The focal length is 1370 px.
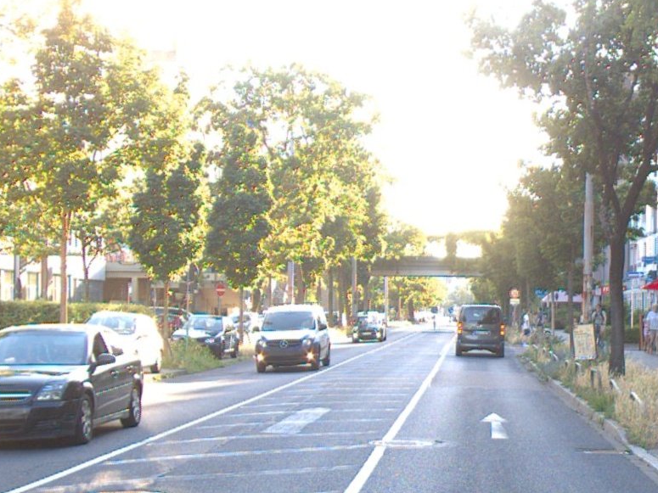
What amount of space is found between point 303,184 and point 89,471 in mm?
56576

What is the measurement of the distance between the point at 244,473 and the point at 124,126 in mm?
18875

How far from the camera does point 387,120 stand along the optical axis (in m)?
72.7

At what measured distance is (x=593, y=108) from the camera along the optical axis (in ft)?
85.1

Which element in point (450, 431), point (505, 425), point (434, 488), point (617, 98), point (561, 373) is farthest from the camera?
point (561, 373)

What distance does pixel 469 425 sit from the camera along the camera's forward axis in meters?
20.0

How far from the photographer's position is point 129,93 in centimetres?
3188

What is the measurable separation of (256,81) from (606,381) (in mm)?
47642

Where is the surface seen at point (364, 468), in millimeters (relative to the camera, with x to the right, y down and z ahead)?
(353, 2132, 13789)

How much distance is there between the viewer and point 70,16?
31557mm

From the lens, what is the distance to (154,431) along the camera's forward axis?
1856 cm

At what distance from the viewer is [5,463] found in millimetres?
14843

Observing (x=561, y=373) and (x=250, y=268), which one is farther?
(x=250, y=268)

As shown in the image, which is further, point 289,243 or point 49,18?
point 289,243

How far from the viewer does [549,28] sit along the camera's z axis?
26.2m

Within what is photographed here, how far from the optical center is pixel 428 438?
1764 centimetres

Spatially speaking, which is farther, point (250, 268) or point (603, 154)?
point (250, 268)

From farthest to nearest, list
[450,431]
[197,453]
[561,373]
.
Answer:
[561,373] > [450,431] > [197,453]

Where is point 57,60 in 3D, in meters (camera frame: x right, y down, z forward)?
(-5.89, -3.87, 31.31)

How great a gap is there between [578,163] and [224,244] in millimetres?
24683

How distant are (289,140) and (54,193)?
44.6 meters

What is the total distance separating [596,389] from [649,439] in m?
9.09

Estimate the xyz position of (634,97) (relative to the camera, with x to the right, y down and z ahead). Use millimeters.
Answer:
(6798, -3191, 30199)
